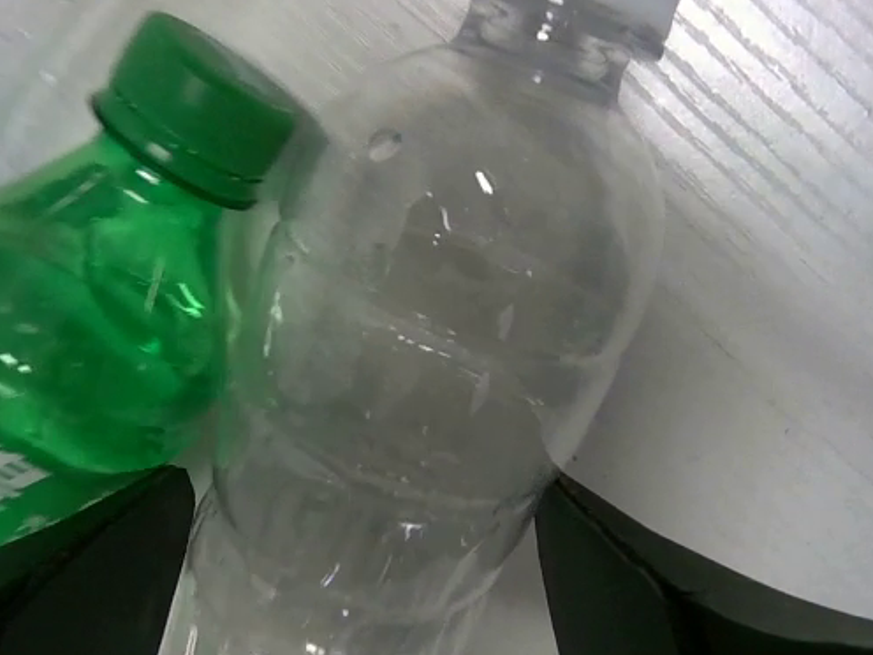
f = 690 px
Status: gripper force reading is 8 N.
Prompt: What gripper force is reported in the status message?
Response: 8 N.

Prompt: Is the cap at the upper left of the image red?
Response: No, it is green.

Prompt: Looking at the image, how far left or right of the fingertips is the green bottle at x=39, y=363?
Response: left: 5.5 cm

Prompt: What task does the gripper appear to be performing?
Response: The gripper appears to be grasping a plastic bottle, or positioning itself to do so.

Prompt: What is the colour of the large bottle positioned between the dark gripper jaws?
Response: The bottle is clear and colourless.

